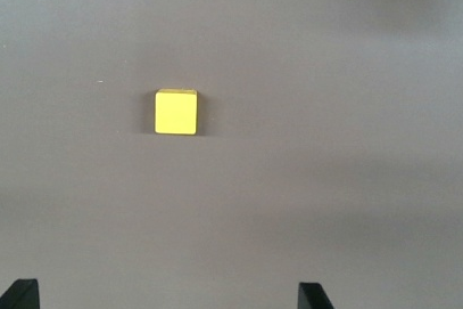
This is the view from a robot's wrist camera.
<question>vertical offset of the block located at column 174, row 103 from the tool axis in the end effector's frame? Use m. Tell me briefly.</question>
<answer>Shift 0.052 m up.</answer>
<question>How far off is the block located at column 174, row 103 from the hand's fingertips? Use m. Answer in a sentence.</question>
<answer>Measured from the fingertips, the block located at column 174, row 103 is 0.381 m away.</answer>
